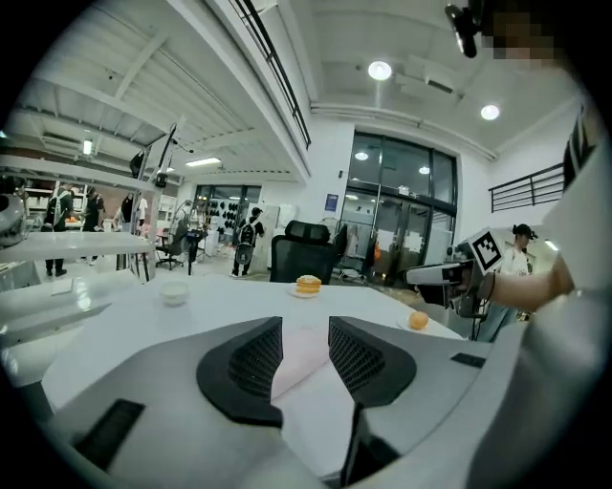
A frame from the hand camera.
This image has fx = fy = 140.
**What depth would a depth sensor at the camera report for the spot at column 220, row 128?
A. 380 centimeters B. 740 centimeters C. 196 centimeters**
C. 196 centimeters

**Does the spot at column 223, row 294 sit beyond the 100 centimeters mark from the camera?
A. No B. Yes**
A. No

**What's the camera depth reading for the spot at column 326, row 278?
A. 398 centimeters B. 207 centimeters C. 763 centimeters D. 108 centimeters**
D. 108 centimeters

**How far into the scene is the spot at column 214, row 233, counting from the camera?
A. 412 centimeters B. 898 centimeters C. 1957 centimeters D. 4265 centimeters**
A. 412 centimeters

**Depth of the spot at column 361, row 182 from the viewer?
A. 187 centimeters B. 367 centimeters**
B. 367 centimeters

